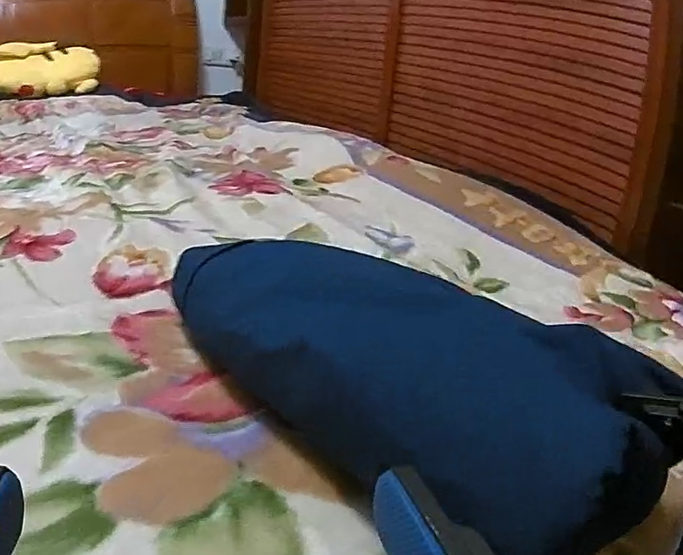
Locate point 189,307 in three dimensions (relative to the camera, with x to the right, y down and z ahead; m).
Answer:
(-0.115, 0.022, 0.399)

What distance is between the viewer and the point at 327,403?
0.939 ft

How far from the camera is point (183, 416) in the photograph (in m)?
0.317

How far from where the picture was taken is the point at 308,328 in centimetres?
31.7

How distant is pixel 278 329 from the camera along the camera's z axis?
0.325m

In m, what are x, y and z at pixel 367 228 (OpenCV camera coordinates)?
(0.036, -0.066, 0.734)

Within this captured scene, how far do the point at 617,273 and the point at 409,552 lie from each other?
700 mm

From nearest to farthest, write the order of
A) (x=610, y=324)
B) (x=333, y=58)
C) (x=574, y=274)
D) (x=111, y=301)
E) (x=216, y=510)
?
(x=216, y=510), (x=111, y=301), (x=610, y=324), (x=574, y=274), (x=333, y=58)

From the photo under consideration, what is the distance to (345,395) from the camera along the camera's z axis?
11.04 inches

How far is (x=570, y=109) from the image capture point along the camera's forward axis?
0.923 m

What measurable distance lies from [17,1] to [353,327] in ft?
6.105

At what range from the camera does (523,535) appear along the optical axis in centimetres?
21.0

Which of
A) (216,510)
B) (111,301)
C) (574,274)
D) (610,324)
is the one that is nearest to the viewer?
(216,510)

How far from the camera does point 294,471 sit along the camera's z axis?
291mm

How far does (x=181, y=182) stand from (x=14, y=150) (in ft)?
1.522

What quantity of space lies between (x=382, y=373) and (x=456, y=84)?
1010 millimetres

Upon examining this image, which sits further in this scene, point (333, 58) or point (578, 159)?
point (333, 58)

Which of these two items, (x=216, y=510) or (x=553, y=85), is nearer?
(x=216, y=510)

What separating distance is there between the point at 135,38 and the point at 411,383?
6.281 feet

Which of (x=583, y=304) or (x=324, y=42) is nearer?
(x=583, y=304)

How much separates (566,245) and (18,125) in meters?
1.291

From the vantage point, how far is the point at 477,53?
3.511 feet

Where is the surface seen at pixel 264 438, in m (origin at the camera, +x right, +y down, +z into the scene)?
(-0.045, 0.097, 0.313)
